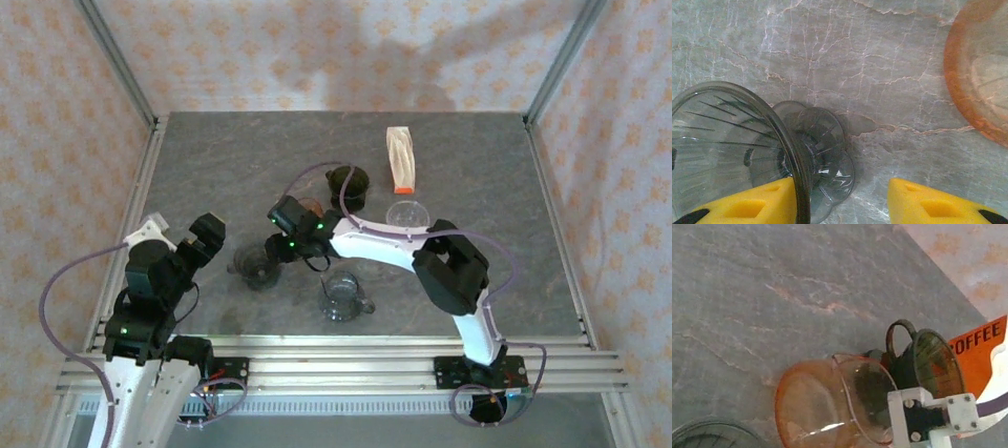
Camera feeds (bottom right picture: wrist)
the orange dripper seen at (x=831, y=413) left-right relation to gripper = Right.
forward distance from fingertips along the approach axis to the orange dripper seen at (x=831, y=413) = 24.9 cm.
